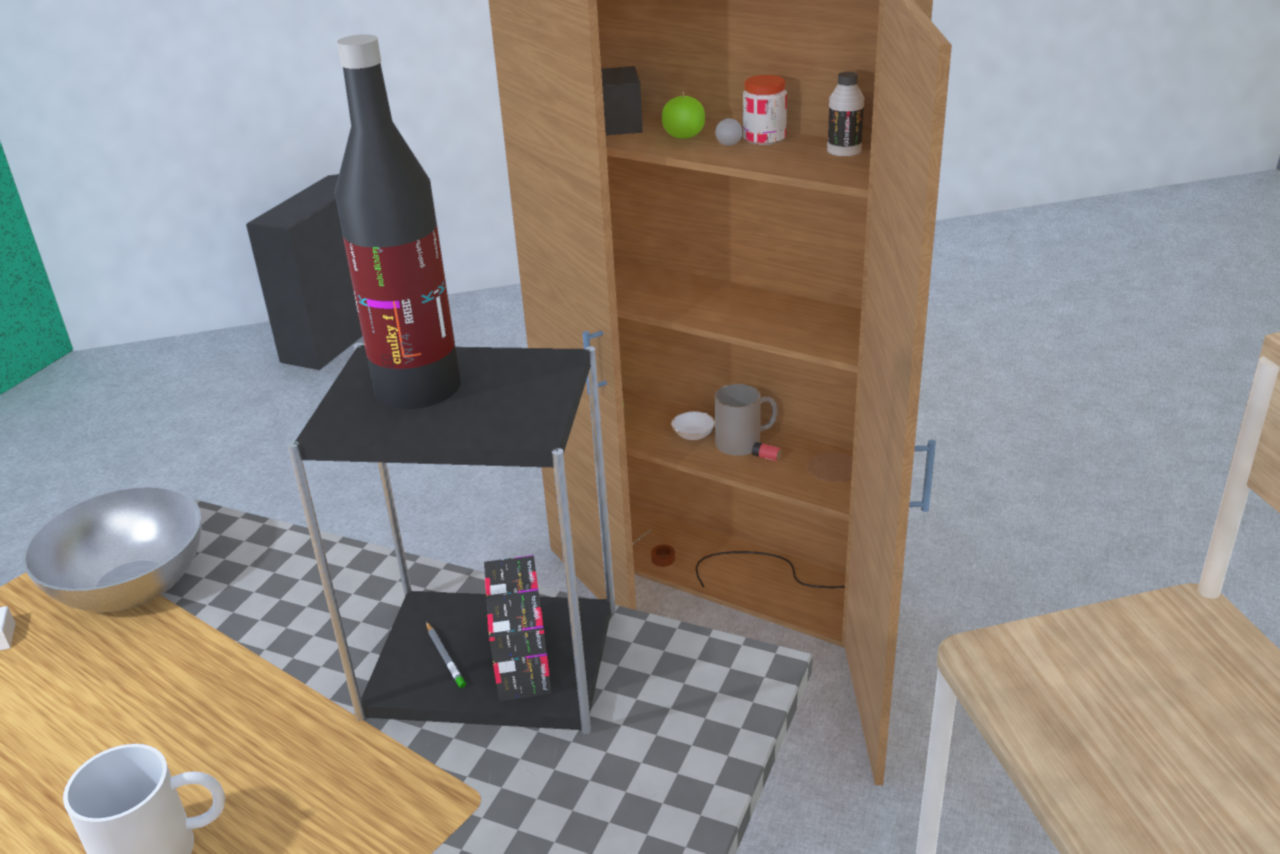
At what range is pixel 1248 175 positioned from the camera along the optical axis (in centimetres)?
403.1

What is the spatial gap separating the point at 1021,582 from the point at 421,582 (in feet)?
4.701

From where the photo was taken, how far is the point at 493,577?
116.0cm

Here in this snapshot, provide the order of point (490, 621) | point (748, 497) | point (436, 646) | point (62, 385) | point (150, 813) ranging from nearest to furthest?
point (150, 813), point (490, 621), point (436, 646), point (748, 497), point (62, 385)

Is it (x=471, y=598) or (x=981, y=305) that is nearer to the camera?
(x=471, y=598)

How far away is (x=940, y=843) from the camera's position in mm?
1834

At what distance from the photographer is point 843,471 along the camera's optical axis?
2.145m

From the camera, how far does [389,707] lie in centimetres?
113.4

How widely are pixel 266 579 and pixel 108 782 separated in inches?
13.59

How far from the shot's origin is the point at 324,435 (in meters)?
0.984

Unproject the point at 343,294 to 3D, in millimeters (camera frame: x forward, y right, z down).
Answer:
(3229, -809, -362)

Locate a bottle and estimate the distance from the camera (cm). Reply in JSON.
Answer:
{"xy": [392, 245], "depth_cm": 93.2}

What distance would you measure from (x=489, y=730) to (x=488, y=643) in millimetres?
104

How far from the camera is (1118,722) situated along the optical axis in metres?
1.424

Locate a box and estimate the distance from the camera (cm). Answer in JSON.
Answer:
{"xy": [516, 628], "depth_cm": 109.6}

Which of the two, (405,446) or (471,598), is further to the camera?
(471,598)

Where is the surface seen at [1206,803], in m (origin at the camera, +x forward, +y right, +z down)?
(1.319, 0.631, 0.420)

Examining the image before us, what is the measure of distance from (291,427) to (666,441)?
115.4cm

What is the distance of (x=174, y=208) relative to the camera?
10.583 feet
